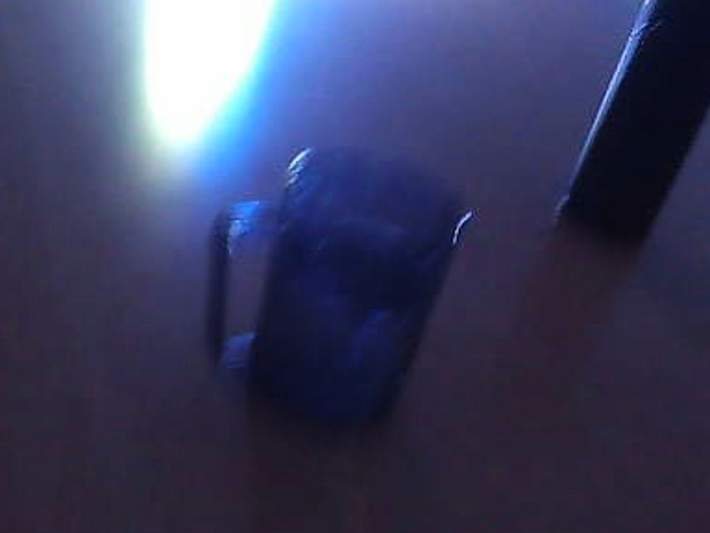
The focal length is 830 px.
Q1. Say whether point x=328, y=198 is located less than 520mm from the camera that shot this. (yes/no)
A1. Yes

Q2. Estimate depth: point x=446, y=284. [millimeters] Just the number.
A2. 495

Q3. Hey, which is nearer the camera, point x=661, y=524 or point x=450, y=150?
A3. point x=661, y=524

